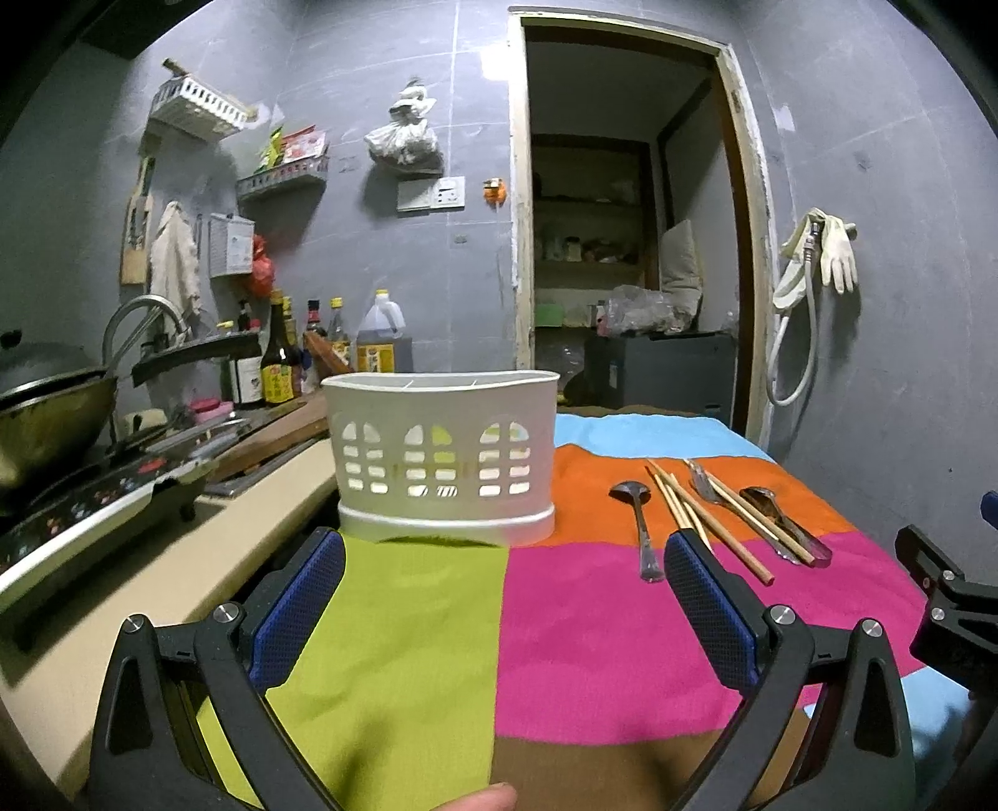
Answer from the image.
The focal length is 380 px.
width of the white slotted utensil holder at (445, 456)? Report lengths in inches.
7.0 in.
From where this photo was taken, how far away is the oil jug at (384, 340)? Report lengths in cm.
83.4 cm.
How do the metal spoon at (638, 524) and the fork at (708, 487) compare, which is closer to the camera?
The metal spoon.
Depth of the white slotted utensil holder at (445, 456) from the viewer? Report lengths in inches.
10.7 in.
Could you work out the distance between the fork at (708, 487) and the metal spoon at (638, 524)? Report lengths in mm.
120 mm.
